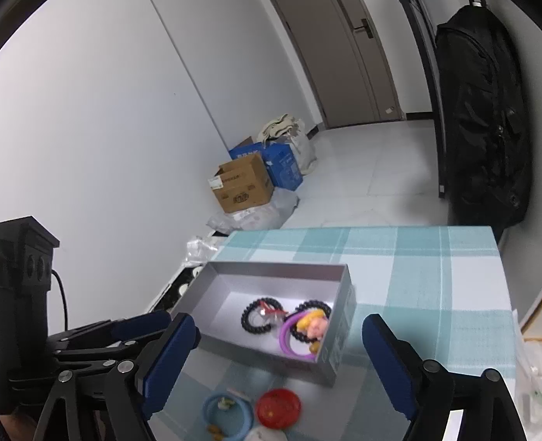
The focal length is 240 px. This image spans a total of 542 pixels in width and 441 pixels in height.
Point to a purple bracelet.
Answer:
(285,340)

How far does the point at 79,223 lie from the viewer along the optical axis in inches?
28.45

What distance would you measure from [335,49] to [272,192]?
1714mm

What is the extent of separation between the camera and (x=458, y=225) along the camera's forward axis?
400mm

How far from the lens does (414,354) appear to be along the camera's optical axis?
0.07 meters

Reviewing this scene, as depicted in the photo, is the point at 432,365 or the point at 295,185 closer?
the point at 432,365

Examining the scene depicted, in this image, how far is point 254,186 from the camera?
1.15 metres

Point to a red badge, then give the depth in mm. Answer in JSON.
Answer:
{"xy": [277, 408], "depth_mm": 160}

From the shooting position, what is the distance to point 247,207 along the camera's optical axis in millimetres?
1212

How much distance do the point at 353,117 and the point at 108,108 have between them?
84.69 inches

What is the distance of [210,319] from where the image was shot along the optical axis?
28.8cm

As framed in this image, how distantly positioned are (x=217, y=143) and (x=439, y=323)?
53.48 inches

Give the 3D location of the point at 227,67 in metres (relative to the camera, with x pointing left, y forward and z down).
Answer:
(0.295, 1.371, -1.045)

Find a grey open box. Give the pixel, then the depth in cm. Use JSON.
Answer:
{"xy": [274, 268], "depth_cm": 25.1}

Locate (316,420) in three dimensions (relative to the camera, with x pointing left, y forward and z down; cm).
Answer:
(-3.7, 14.5, 16.4)

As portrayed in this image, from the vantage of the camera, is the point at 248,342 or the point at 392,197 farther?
the point at 392,197

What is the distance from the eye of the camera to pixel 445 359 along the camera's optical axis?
136 mm

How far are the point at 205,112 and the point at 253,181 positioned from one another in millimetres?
536

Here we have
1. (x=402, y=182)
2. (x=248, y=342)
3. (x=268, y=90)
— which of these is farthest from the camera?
(x=268, y=90)

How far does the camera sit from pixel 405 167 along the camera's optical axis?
123.0 cm

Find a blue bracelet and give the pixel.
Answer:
[206, 408]
